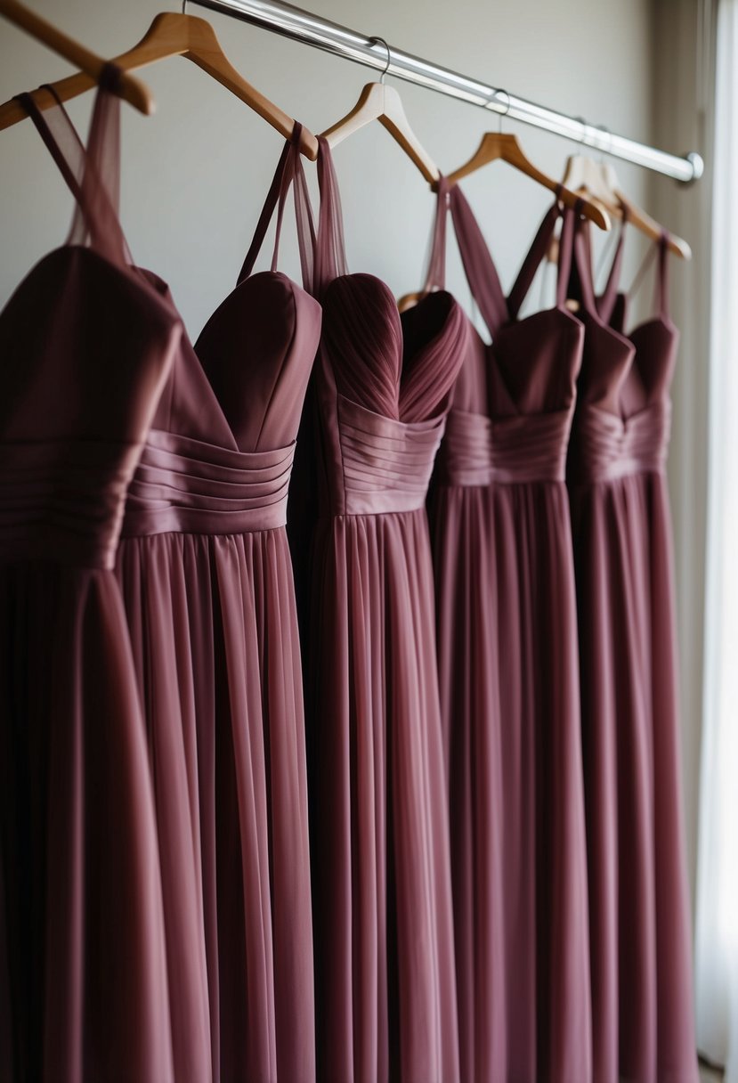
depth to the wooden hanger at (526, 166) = 6.9 feet
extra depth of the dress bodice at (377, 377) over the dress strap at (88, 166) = 0.9 feet
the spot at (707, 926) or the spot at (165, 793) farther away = The spot at (707, 926)
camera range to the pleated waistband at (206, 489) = 5.5 feet
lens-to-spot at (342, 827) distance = 5.9 feet
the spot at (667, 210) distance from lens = 9.0 feet
